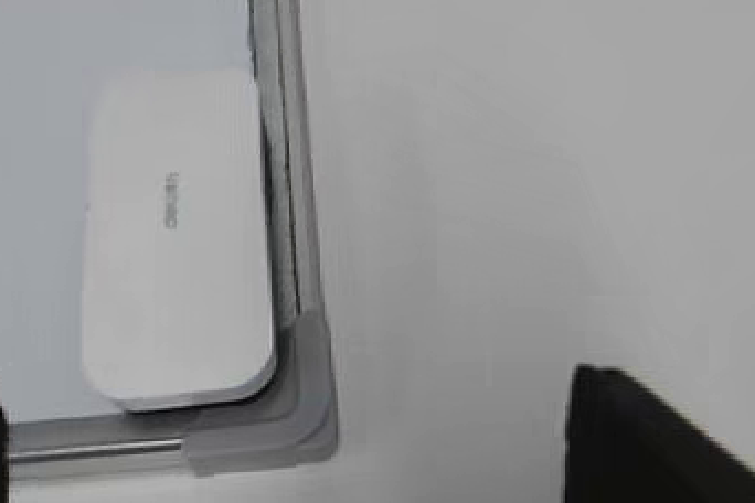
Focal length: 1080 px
Prompt: how much distance between gripper fingers and the grey corner cap at pixel (285,418)
Response: about 22.8 cm

